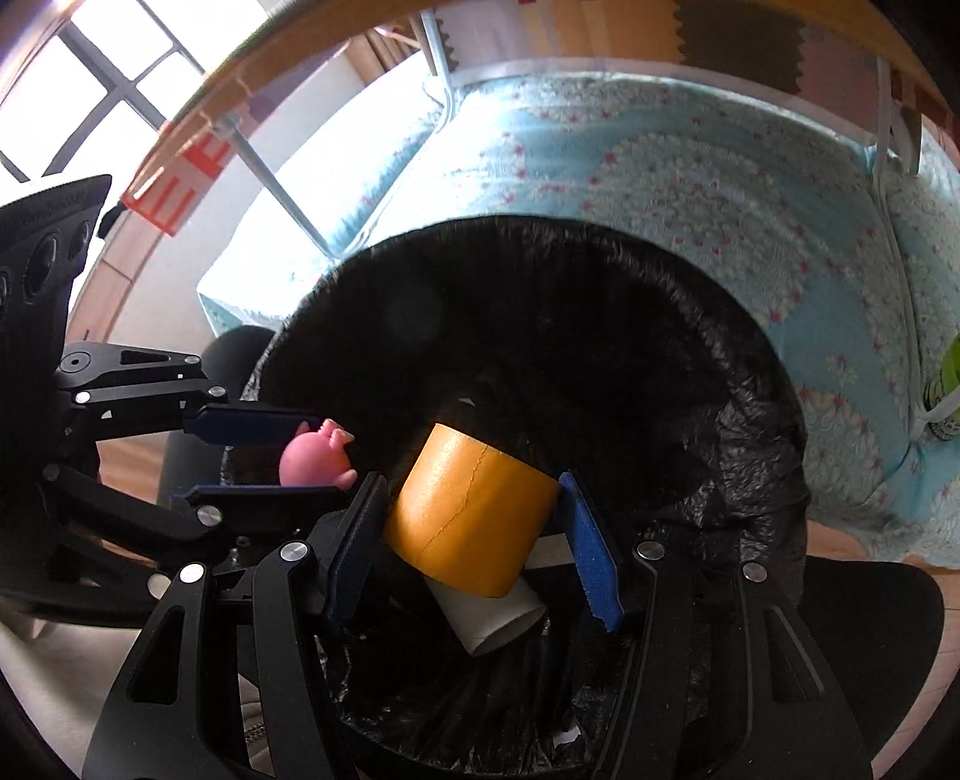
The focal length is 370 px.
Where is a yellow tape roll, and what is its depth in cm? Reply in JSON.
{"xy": [471, 510], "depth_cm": 9.5}
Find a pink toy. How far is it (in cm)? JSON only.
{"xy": [315, 459], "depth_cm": 11.7}
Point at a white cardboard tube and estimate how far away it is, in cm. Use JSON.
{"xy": [485, 624], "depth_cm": 18.8}
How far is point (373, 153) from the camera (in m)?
0.49
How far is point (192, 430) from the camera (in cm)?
10.9
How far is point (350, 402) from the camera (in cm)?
20.2
